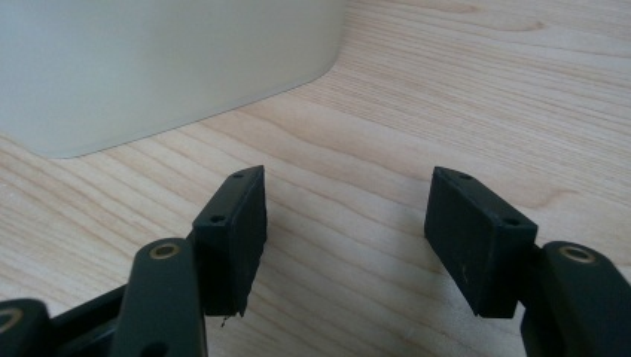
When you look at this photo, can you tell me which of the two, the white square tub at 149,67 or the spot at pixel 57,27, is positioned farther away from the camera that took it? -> the white square tub at 149,67
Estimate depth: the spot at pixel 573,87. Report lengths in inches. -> 5.5 in
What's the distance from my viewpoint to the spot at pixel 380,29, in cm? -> 16.2 cm
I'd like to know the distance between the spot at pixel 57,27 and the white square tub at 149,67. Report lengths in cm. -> 2.5 cm
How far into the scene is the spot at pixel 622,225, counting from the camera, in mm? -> 109 mm
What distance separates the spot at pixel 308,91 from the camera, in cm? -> 14.2 cm
